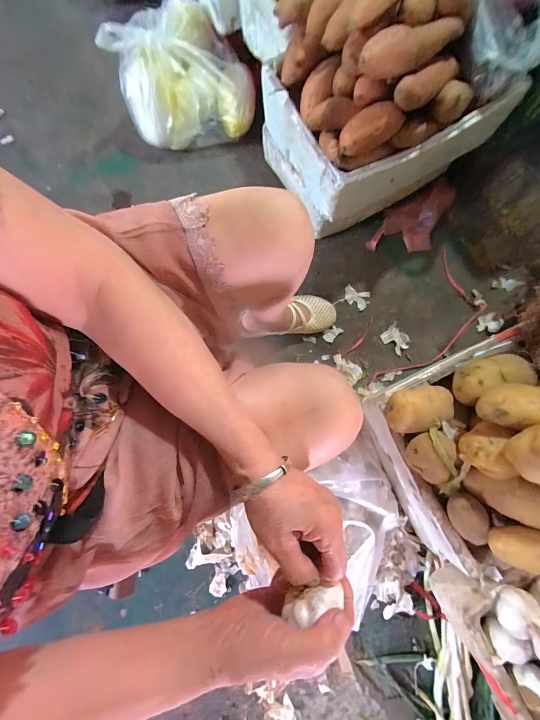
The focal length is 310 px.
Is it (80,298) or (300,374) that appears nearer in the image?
(80,298)

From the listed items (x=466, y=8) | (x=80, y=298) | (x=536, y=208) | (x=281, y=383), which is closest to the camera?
(x=80, y=298)

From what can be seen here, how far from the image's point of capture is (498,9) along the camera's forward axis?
0.553m

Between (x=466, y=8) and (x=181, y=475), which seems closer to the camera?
(x=181, y=475)

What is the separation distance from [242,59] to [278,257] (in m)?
0.939

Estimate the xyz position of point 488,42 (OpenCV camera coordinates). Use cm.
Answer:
(39.1, -56.8, 54.5)

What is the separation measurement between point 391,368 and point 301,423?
559 millimetres

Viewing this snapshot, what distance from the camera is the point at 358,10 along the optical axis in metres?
0.466

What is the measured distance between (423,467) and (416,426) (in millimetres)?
62

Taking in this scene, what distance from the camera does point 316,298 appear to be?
78.5cm

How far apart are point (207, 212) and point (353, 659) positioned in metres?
0.891

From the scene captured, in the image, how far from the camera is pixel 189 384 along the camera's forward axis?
0.258 m

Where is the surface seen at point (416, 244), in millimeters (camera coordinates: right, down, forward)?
(423, -334, 881)

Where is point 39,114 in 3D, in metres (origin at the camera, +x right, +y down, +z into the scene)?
(-0.670, -0.716, 0.889)

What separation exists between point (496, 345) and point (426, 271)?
1.349 feet

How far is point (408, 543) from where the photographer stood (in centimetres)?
67.8

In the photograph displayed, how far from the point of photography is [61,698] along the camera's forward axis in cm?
23.6

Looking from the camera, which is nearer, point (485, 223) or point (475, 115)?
point (475, 115)

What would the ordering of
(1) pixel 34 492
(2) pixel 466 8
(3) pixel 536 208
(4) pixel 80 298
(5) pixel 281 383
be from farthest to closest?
(3) pixel 536 208 → (2) pixel 466 8 → (5) pixel 281 383 → (4) pixel 80 298 → (1) pixel 34 492

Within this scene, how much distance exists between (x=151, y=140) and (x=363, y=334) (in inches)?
31.10

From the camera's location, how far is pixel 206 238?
316 millimetres

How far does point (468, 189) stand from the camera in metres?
0.877

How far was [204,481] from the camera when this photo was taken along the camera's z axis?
29.4 cm
